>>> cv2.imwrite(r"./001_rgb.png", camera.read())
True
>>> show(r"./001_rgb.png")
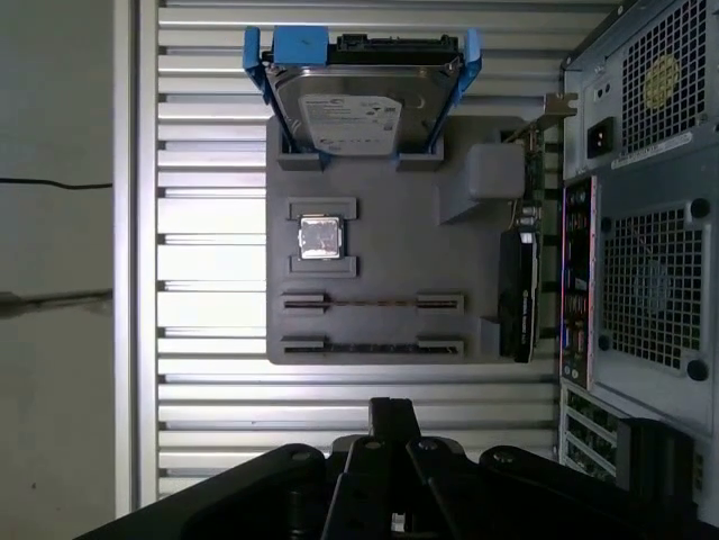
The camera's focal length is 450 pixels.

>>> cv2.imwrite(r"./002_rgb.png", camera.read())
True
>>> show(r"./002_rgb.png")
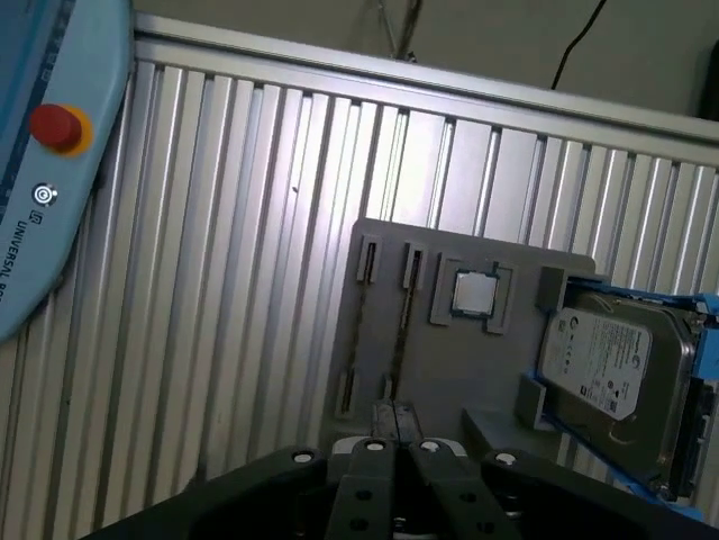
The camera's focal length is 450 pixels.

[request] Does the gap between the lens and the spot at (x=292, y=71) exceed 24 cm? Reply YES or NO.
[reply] YES
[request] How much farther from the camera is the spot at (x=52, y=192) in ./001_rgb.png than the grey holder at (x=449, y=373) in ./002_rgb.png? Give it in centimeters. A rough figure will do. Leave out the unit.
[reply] 79
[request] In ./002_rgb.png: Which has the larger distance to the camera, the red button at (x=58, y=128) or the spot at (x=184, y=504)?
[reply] red button at (x=58, y=128)
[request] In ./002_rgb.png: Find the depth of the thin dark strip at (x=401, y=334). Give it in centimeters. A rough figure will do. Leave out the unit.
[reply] 36
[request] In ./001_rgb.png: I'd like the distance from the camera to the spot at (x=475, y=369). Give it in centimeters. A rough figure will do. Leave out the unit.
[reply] 38
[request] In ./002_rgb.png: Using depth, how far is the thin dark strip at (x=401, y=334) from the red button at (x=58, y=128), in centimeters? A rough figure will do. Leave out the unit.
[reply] 29
